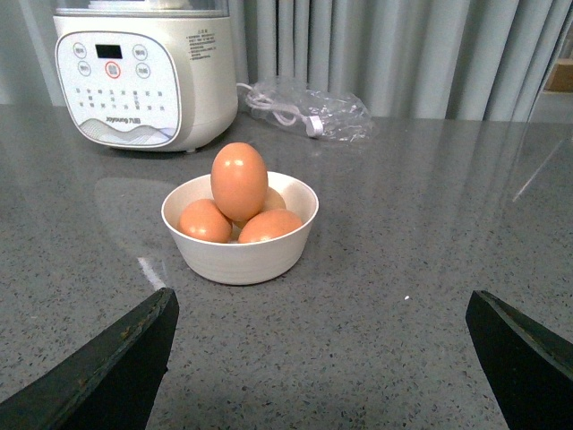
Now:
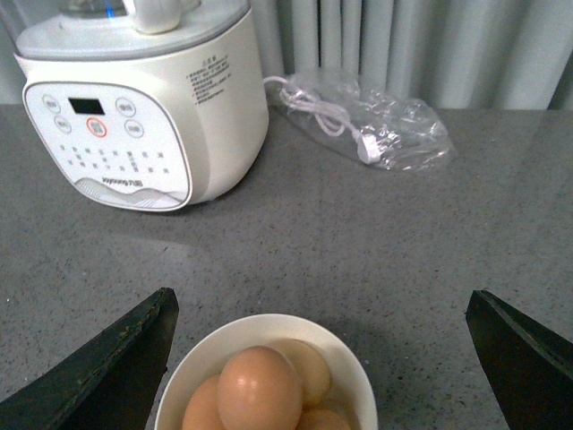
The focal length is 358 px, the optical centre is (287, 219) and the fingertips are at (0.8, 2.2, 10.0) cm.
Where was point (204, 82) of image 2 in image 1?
[198, 45]
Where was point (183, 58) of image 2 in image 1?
[185, 24]
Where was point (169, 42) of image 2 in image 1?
[177, 11]
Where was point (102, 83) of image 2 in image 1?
[125, 32]
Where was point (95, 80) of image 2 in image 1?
[120, 30]
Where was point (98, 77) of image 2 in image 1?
[123, 28]
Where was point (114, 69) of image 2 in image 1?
[136, 22]
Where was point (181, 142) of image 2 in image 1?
[177, 84]
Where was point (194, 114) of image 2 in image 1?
[189, 66]
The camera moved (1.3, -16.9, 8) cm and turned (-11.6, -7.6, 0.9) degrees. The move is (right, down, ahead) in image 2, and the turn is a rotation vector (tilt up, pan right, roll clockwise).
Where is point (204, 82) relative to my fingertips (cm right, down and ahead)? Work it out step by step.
In image 1: (198, 45)
Lens distortion: small
Without the rotation = (198, 45) rotated by (11.6, 7.6, -0.9) degrees = (235, -48)
Shift in y = -48 − 82 = -130 px
Pixels from centre = -48 − 219 = -267 px
Depth = (focal length × move down − pixels from centre × move ahead) / shift = (358 × (-16.9) − (-267) × 8) / (-130) = (-6050.2 − (-2136)) / (-130) = -3914.2 / (-130) = 30.1 cm
Right of the camera = (x − centre x) × depth / focal length = (204 − 287) × 30.1 / 358 = -7.0 cm
Down from the camera = (y − centre y) × depth / focal length = (82 − 219) × 30.1 / 358 = -11.5 cm
Offset = (right, down, depth) − fingertips = (-7.0, -11.5, 30.1) − (0.8, 2.2, 10.0) = (-7.8, -13.7, 20.1) cm
Between the fingers? no
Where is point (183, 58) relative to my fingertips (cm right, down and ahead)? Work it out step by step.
In image 1: (185, 24)
Lens distortion: small
Without the rotation = (185, 24) rotated by (11.6, 7.6, -0.9) degrees = (220, -73)
Shift in y = -73 − 58 = -131 px
Pixels from centre = -73 − 219 = -292 px
Depth = (focal length × move down − pixels from centre × move ahead) / shift = (358 × (-16.9) − (-292) × 8) / (-131) = (-6050.2 − (-2336)) / (-131) = -3714.2 / (-131) = 28.4 cm
Right of the camera = (x − centre x) × depth / focal length = (183 − 287) × 28.4 / 358 = -8.3 cm
Down from the camera = (y − centre y) × depth / focal length = (58 − 219) × 28.4 / 358 = -12.8 cm
Offset = (right, down, depth) − fingertips = (-8.3, -12.8, 28.4) − (0.8, 2.2, 10.0) = (-9.1, -15.0, 18.4) cm
Between the fingers? no
